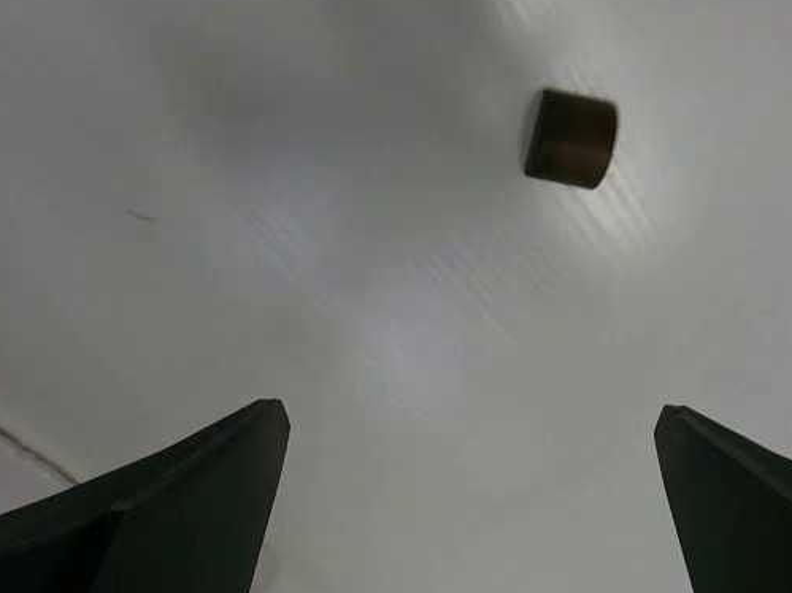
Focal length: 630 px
Please check if the fingers are aligned to the small dark brown block at (578, 127) within 0.94 inches.

No

gripper pushed 10 inches where it points... still short of the small dark brown block at (578, 127)?

No

